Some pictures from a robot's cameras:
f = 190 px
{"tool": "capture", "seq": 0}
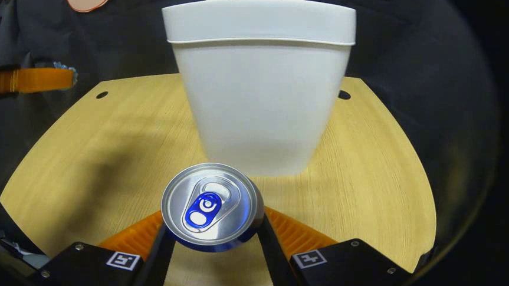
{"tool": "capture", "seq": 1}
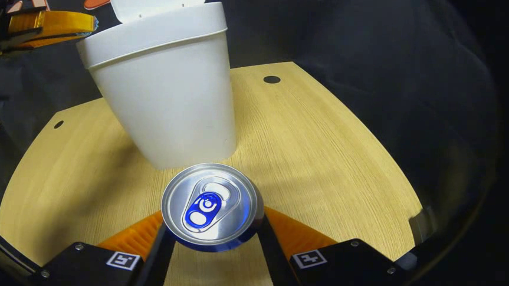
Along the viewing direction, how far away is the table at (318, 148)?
around 299 millimeters

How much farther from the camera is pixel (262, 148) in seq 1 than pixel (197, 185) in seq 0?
189 millimeters

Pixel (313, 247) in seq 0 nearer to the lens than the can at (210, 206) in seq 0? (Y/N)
Y

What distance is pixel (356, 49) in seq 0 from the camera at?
around 437 millimeters

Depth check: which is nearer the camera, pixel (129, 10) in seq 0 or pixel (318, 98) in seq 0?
pixel (318, 98) in seq 0

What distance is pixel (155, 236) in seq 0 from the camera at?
around 89 millimeters

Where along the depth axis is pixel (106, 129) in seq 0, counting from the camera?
around 355 millimeters

